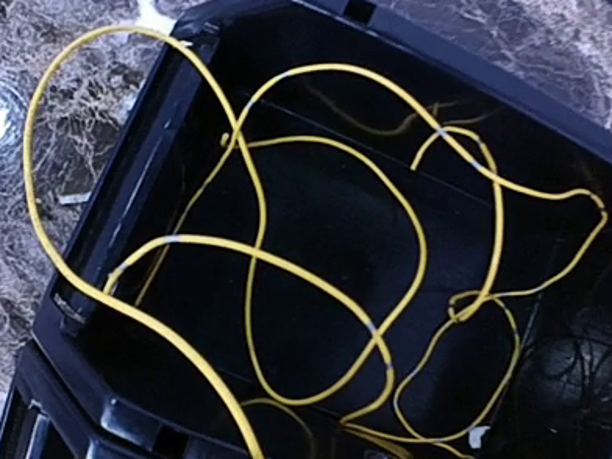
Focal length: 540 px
Which sits further from the lens, the surface at (584,161) or the surface at (462,217)? Format: JSON
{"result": "surface at (462,217)"}
Which sits further from the lens, the surface at (539,241) or the surface at (570,377)? Format: JSON
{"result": "surface at (539,241)"}
Which sits further from the lens, the surface at (136,241) or the surface at (91,153)? Format: JSON
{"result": "surface at (91,153)"}
Find the distance between the surface at (136,241) and the surface at (539,241). Report lengths in m. Format: JSON
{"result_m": 0.152}
depth from camera for the surface at (433,338)
Report lengths in m. Format: JSON
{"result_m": 0.195}
